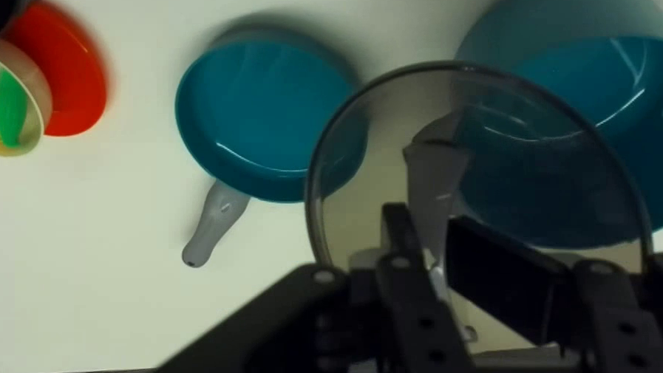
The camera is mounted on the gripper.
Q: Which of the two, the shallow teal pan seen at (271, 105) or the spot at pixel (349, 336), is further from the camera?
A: The shallow teal pan seen at (271, 105) is the more distant one.
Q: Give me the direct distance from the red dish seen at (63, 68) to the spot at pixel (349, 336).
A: Somewhere around 282 millimeters.
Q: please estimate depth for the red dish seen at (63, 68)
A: Approximately 325 millimeters.
